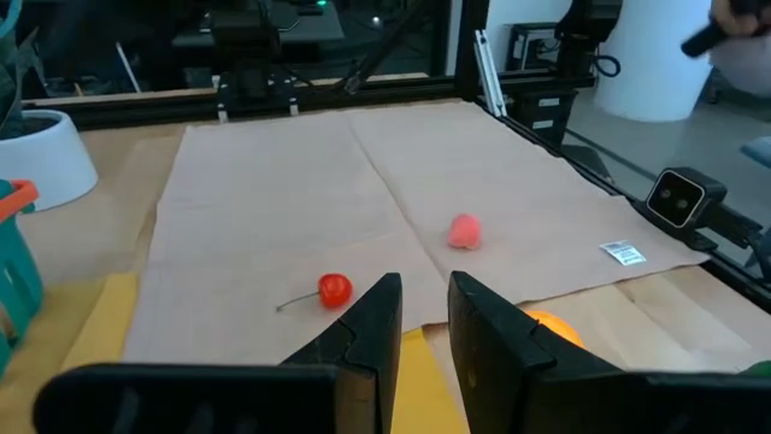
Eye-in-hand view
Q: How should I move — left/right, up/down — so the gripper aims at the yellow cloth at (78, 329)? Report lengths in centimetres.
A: 22.3 centimeters left / 10.5 centimeters down
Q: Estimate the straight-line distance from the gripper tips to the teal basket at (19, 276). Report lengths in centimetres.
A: 28.0 centimeters
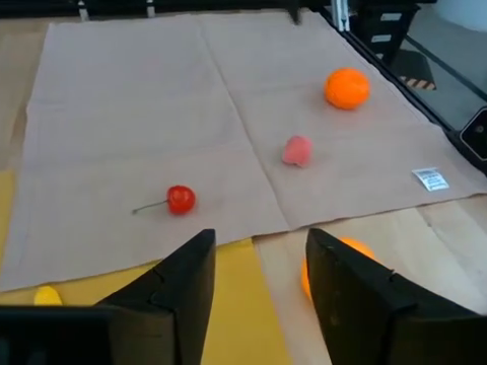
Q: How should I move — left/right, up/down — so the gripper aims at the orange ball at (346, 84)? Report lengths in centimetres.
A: 12.5 centimeters right / 3.6 centimeters up
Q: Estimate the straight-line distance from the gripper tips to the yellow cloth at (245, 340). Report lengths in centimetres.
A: 14.1 centimeters
